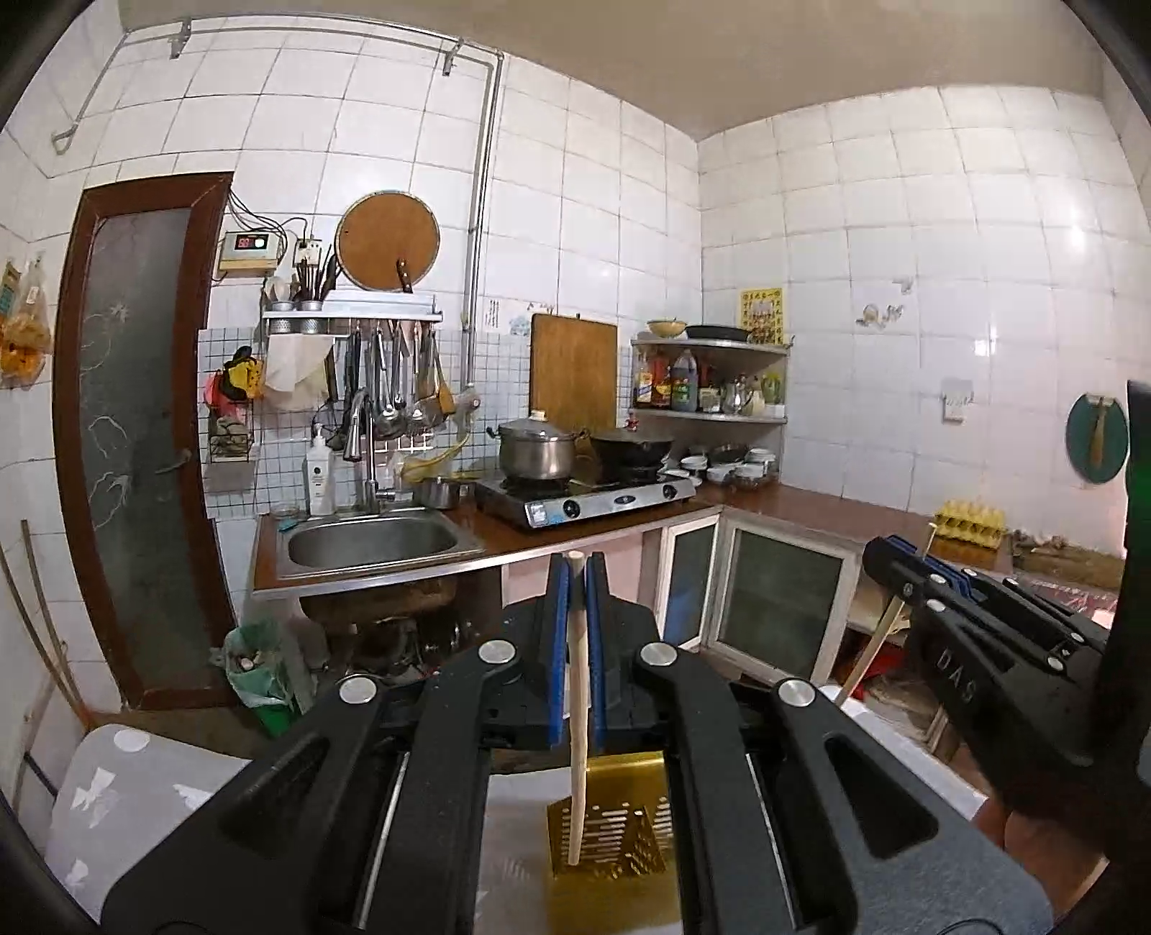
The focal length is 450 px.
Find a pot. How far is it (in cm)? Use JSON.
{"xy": [537, 449], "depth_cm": 131.1}
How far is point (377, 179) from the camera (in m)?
1.207
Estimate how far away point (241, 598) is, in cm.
113.6
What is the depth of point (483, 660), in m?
0.075
